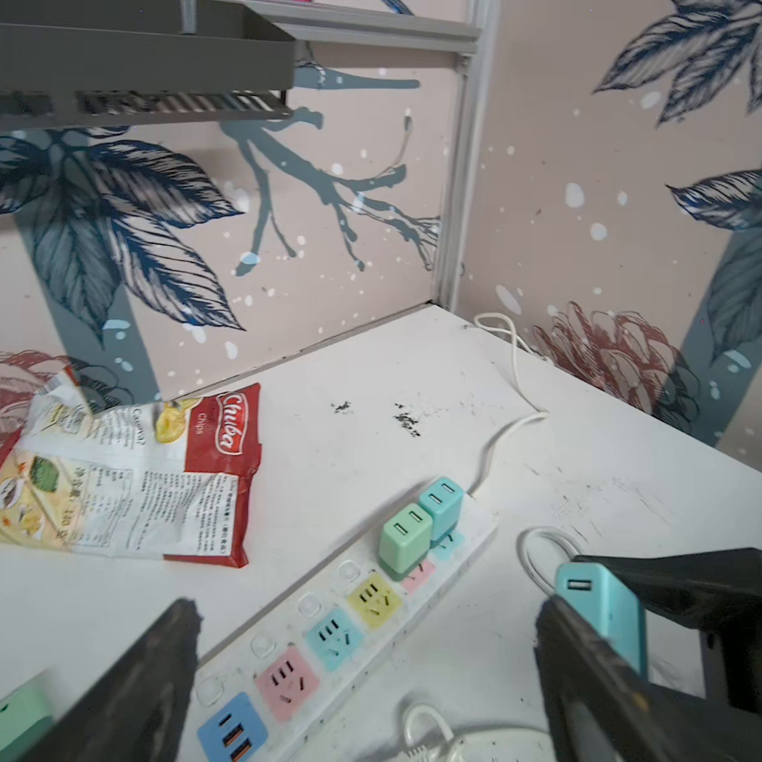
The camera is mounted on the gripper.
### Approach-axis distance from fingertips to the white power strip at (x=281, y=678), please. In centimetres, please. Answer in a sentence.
Along the tool axis, the white power strip at (x=281, y=678) sits beyond the tool tip by 12 cm.

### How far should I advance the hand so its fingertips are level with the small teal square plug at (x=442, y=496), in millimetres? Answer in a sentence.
The approach-axis offset between the TCP and the small teal square plug at (x=442, y=496) is 227 mm.

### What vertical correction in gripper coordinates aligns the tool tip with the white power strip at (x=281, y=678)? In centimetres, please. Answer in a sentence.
The TCP, moving up or down in gripper coordinates to center on the white power strip at (x=281, y=678), needs to go 23 cm down.

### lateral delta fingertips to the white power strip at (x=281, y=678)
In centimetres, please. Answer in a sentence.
The left/right displacement of the white power strip at (x=281, y=678) relative to the tool tip is 6 cm to the left.

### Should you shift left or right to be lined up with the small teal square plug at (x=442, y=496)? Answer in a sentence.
Aligning the TCP with the small teal square plug at (x=442, y=496) requires a shift to the right.

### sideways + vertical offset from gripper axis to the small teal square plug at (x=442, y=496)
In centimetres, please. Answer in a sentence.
The alignment correction needed for the small teal square plug at (x=442, y=496) in gripper coordinates is 7 cm to the right and 17 cm down.

